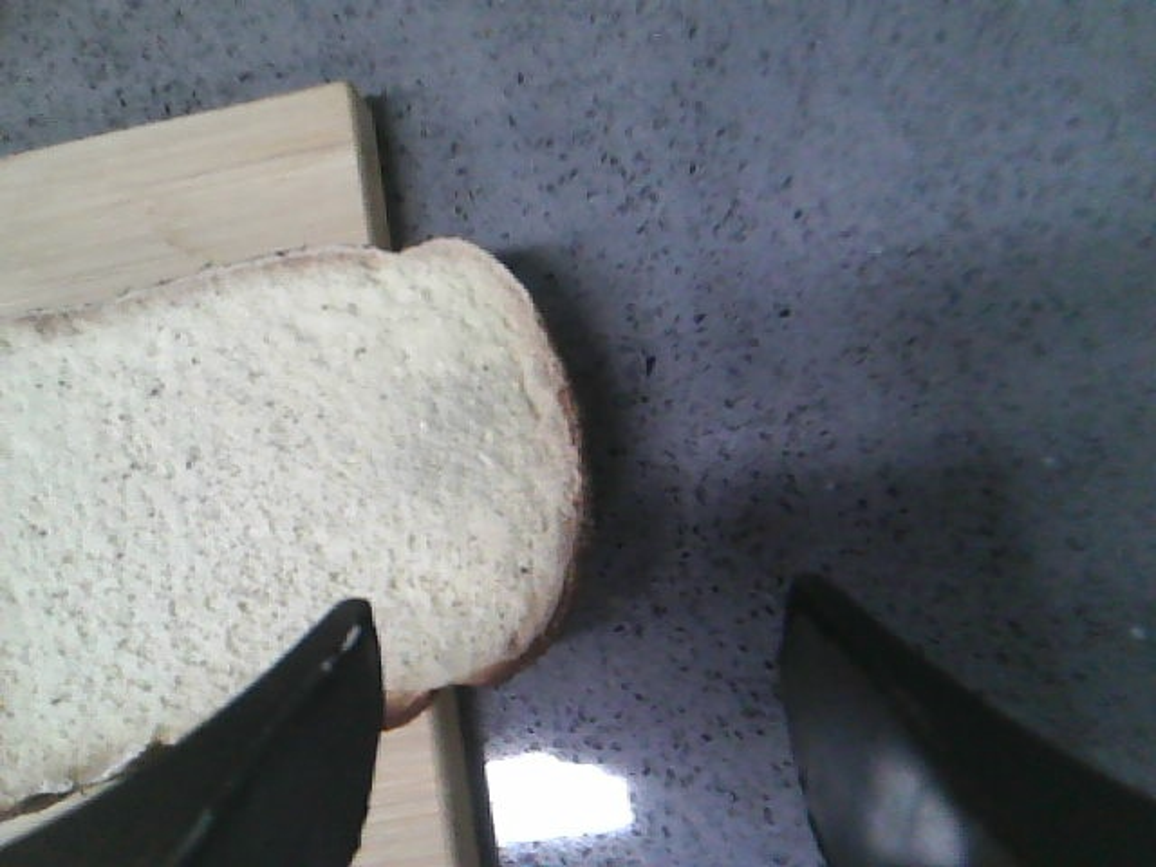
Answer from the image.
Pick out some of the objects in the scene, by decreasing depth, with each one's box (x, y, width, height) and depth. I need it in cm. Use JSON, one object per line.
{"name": "wooden cutting board", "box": [0, 83, 479, 784], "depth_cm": 24.0}
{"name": "white bread slice", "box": [0, 240, 583, 576], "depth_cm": 20.1}

